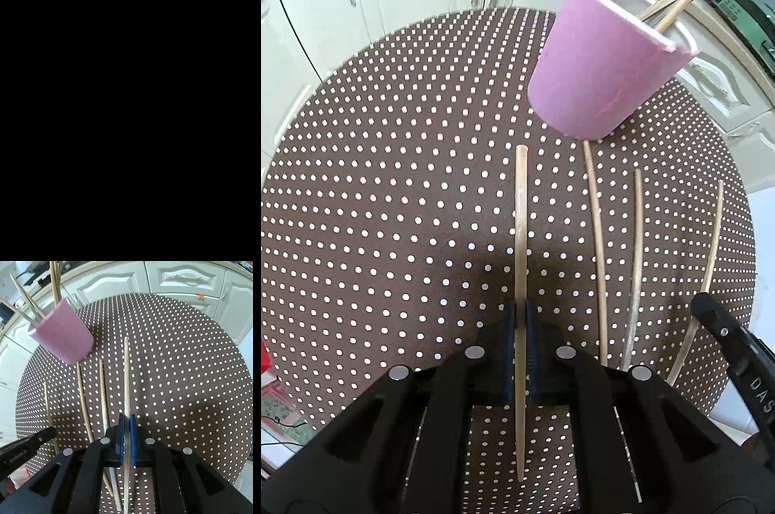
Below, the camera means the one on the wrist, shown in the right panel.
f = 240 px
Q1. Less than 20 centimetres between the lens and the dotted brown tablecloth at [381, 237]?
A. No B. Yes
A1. B

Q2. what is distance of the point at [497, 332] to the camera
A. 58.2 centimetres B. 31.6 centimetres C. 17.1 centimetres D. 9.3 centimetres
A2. D

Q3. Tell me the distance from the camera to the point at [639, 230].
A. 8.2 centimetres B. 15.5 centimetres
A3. B

